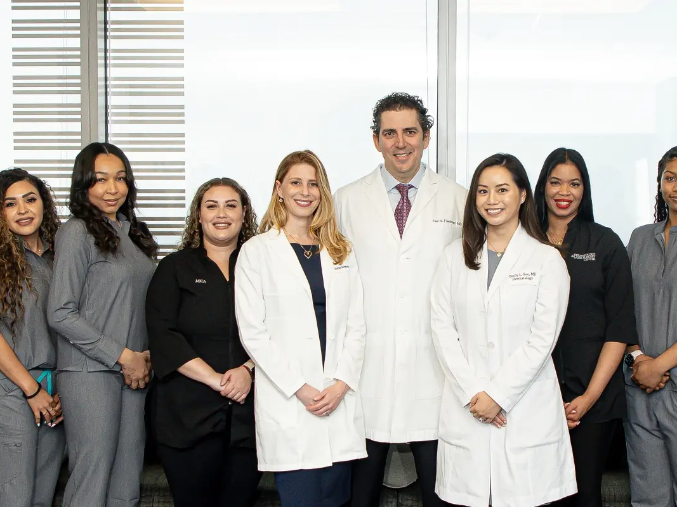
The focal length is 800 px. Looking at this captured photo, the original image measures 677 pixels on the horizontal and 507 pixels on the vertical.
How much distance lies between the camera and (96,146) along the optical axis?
10.1 feet

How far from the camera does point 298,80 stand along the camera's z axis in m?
4.07

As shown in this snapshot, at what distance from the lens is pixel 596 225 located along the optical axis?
2.72m

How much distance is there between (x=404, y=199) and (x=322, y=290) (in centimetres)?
50

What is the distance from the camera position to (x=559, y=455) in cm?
248

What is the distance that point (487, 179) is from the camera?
8.35ft

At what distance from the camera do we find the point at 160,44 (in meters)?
4.13

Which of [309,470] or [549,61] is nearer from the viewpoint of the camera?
[309,470]

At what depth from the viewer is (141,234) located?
121 inches

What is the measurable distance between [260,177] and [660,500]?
7.92ft

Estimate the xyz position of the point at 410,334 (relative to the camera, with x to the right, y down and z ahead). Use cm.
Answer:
(26, 28, 276)

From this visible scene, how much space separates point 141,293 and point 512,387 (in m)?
1.38

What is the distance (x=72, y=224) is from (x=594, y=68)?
8.53 feet

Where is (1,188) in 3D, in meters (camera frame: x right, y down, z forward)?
(-1.15, -0.22, 2.87)

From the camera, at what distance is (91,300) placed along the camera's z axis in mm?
2857

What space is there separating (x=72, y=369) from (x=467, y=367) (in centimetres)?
136

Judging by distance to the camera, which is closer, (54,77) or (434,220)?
(434,220)

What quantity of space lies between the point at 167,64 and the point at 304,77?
0.69 metres

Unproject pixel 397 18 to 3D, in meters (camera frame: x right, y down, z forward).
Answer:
(0.31, -1.19, 4.03)

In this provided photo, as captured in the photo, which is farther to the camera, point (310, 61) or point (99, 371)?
point (310, 61)

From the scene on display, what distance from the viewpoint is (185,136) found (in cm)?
413
